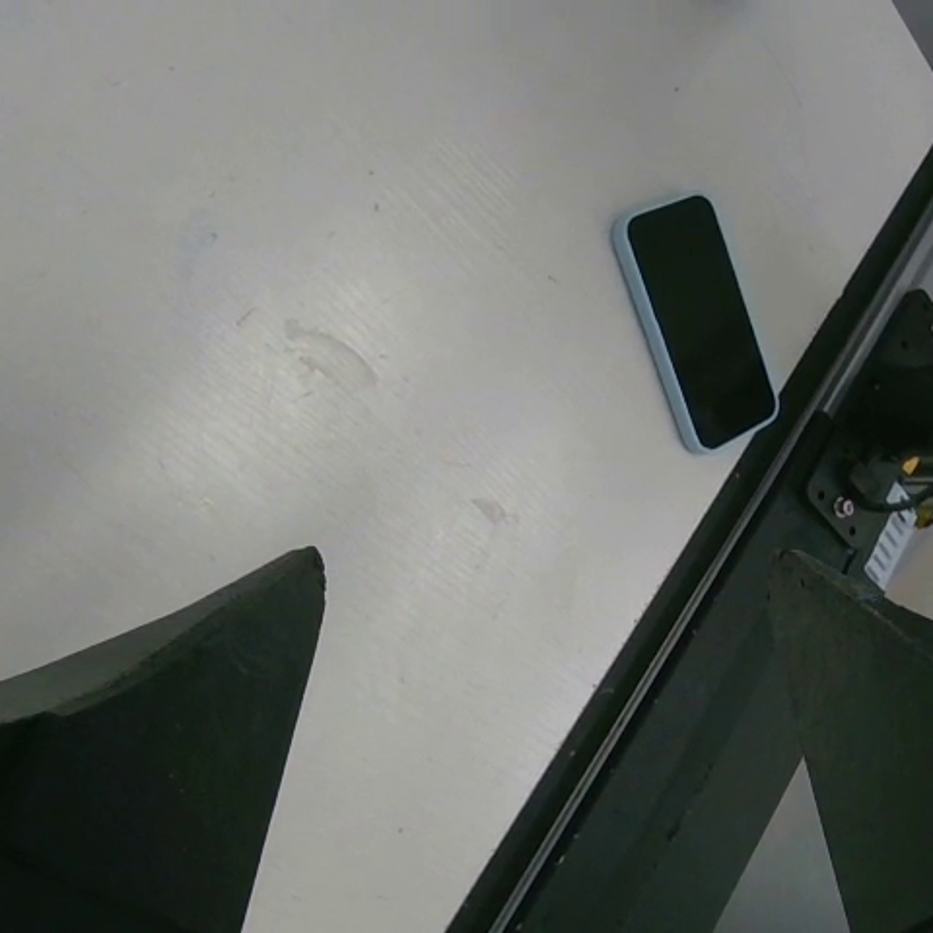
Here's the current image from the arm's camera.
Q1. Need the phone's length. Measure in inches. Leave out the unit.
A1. 5.8

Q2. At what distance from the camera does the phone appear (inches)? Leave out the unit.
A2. 17.7

